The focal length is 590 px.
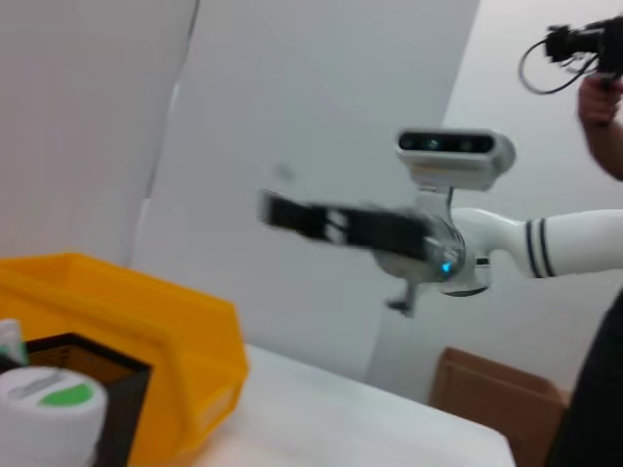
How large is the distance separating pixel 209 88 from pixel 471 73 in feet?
6.36

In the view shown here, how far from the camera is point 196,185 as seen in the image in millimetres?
923

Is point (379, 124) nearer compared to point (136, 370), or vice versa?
point (136, 370)

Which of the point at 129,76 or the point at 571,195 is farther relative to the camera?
the point at 571,195

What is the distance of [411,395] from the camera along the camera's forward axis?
9.348 feet

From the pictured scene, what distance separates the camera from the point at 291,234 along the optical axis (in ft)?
2.96

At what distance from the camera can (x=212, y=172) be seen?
36.14 inches

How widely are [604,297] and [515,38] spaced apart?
121.6cm

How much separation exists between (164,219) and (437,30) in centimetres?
49.6

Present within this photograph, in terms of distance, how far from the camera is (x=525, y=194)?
102.33 inches

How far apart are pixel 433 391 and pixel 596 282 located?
88.3 cm

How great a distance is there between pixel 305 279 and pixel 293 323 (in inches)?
2.77

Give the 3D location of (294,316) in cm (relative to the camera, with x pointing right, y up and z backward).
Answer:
(-1.6, -12.4, -90.8)

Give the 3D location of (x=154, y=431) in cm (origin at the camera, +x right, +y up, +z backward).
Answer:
(-11.7, -15.2, -46.5)

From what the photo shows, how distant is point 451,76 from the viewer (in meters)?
0.85

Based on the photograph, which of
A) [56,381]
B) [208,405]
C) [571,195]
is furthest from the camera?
[571,195]

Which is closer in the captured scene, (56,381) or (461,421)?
(56,381)

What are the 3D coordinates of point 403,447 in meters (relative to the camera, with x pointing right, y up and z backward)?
(0.109, -0.233, -0.660)

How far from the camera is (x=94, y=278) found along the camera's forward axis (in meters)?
0.60

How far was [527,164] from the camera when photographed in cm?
258.9

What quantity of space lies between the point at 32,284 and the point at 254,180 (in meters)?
0.48

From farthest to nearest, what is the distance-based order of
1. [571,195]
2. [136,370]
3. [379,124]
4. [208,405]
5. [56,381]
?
1. [571,195]
2. [379,124]
3. [208,405]
4. [136,370]
5. [56,381]

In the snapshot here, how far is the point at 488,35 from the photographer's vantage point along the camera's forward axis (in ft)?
8.38
